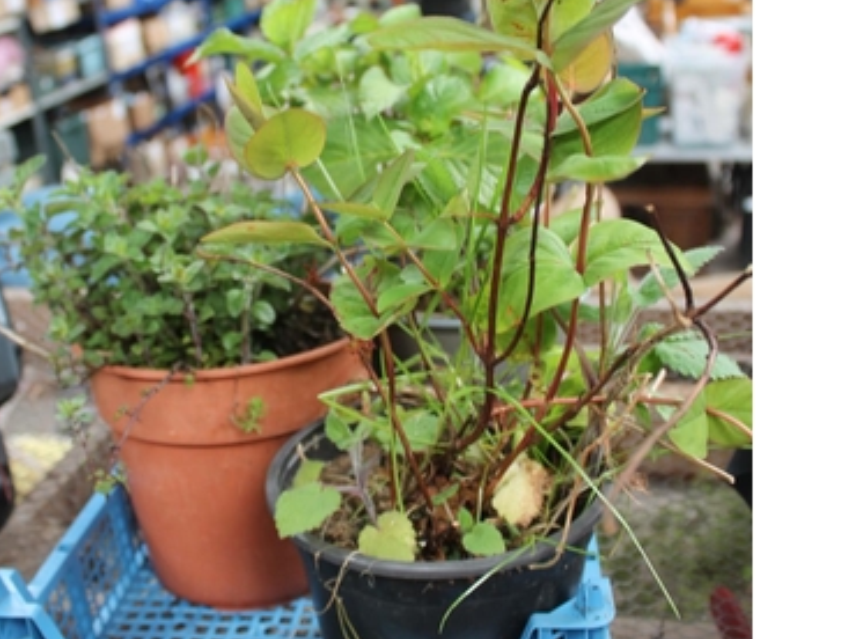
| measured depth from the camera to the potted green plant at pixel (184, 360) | 100.2 cm. |
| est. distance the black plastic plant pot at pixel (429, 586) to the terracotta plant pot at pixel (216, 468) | 20.7 cm. |
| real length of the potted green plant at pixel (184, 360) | 32.0 cm. |
